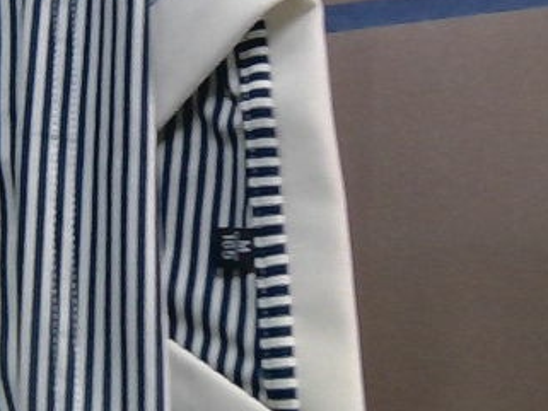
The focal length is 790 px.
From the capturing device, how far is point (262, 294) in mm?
258

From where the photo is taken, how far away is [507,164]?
0.27 meters

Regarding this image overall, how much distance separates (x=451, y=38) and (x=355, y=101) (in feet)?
0.12

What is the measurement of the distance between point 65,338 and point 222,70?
0.346 ft

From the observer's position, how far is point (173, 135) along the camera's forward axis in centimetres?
27.3

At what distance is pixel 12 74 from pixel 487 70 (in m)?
0.16

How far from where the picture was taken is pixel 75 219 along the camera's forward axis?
0.26 metres

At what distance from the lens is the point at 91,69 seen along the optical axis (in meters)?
0.27

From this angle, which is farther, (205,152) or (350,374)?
(205,152)

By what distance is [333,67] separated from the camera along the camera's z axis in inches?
10.87

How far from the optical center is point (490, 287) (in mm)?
260

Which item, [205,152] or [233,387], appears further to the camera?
[205,152]

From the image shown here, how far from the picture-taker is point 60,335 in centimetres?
25.6

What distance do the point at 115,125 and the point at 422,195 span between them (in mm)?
105

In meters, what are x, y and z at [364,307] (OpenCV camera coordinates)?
(0.030, 0.034, 0.262)

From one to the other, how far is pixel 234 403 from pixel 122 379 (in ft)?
0.12

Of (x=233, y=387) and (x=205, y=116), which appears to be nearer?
(x=233, y=387)

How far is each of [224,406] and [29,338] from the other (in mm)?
69

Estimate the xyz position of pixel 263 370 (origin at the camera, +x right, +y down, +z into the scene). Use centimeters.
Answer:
(-0.3, 5.4, 25.4)

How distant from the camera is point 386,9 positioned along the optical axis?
0.913 feet

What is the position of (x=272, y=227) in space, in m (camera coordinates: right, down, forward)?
(-0.001, 0.007, 0.262)
